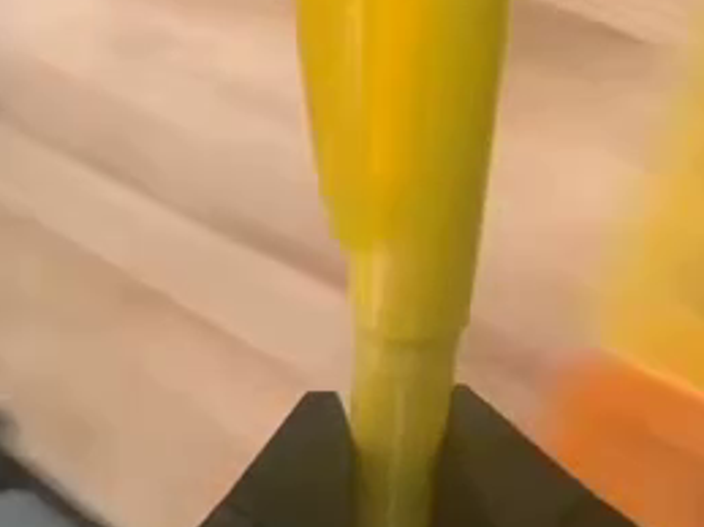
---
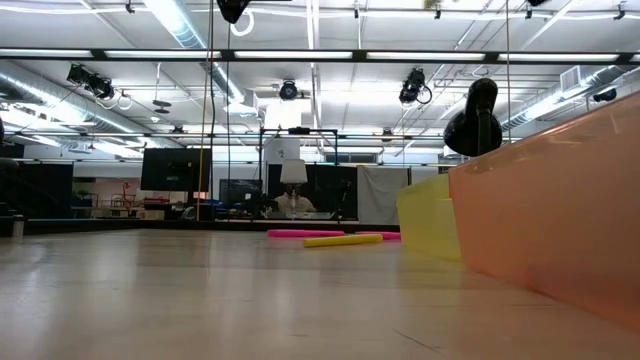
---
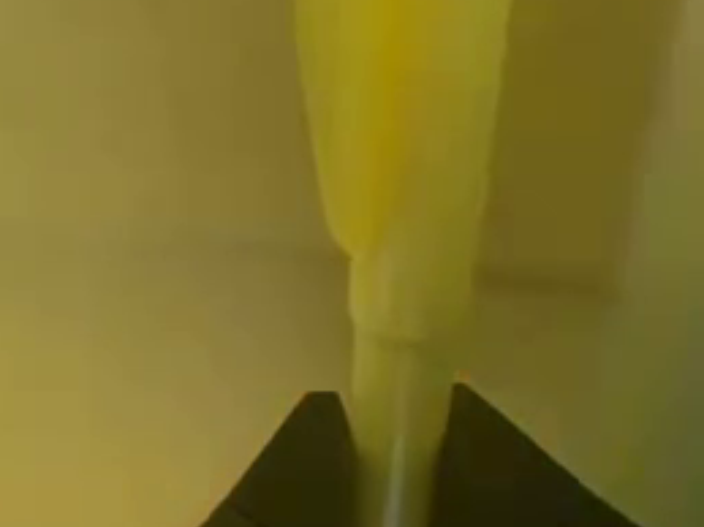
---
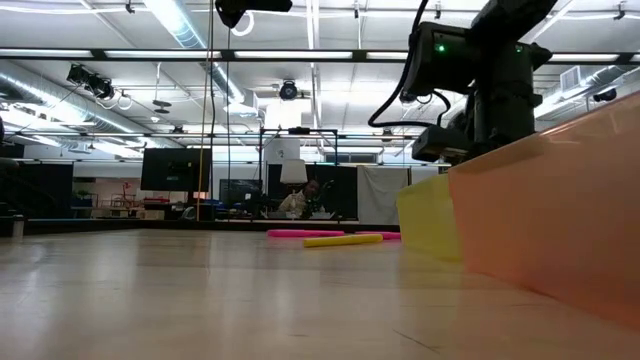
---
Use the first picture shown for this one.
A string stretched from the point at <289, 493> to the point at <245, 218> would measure 35.9 cm.
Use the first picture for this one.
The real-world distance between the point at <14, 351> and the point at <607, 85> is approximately 38.5 cm.
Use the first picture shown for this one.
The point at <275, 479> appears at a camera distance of 7.8 cm.
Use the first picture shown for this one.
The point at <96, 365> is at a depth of 49.7 cm.
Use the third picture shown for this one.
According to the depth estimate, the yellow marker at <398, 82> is 9.8 cm from the camera.
